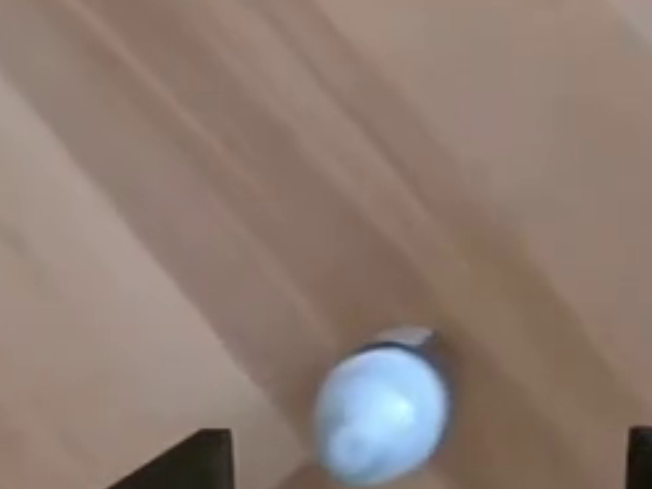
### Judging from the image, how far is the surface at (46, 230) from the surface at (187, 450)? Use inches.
3 inches

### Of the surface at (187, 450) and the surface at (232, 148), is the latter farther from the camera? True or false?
true

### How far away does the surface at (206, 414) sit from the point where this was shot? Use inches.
6 inches

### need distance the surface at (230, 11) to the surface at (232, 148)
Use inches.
1 inch

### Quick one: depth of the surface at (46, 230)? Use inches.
7 inches

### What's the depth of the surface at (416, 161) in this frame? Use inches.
6 inches

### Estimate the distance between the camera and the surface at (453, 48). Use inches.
6 inches

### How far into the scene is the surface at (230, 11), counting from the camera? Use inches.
6 inches

